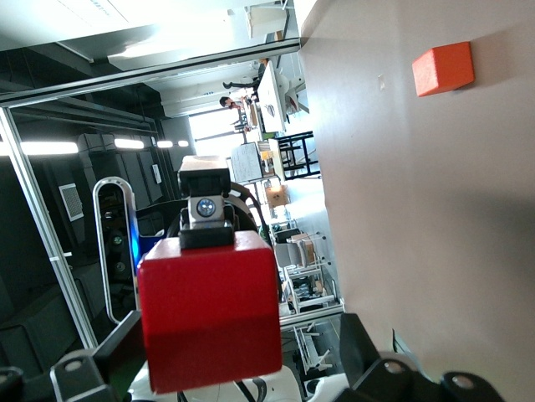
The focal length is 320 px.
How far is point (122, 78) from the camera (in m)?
1.203
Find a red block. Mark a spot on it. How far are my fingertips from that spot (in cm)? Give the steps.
Where the fingertips would meet: at (248, 320), depth ~ 16.4 cm
Red block: at (445, 69), depth ~ 39.1 cm
Ahead = object depth - fingertip depth = 39.1 - 16.4 = 22.7 cm
Right of the fingertips ~ 22.5 cm
Down from the fingertips ~ -22.2 cm
Distance = sqrt(ahead**2 + right**2 + down**2) = sqrt(22.7**2 + 22.5**2 + (-22.2)**2) = 38.9 cm
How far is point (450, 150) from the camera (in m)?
0.465
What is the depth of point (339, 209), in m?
1.133
